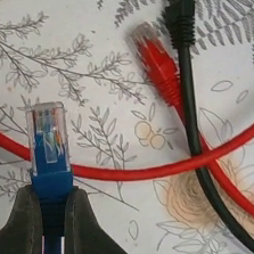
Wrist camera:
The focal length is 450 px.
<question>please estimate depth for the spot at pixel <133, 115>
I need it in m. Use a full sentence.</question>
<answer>In camera coordinates, the spot at pixel <133, 115> has a depth of 0.238 m.</answer>
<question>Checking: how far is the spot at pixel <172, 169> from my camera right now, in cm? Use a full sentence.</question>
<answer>The spot at pixel <172, 169> has a depth from the camera of 22.1 cm.</answer>
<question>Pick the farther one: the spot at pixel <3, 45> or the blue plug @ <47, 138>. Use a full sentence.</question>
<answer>Depth comparison of the spot at pixel <3, 45> and the blue plug @ <47, 138>: the farther is the spot at pixel <3, 45>.</answer>
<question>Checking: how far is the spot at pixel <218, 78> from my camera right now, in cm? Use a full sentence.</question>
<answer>The distance from the camera to the spot at pixel <218, 78> is 25.0 cm.</answer>
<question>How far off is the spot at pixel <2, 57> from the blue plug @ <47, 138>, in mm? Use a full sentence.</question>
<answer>As the crow flies, the blue plug @ <47, 138> to the spot at pixel <2, 57> is 96 mm.</answer>
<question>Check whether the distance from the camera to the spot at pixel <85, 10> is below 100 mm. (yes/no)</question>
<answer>No</answer>
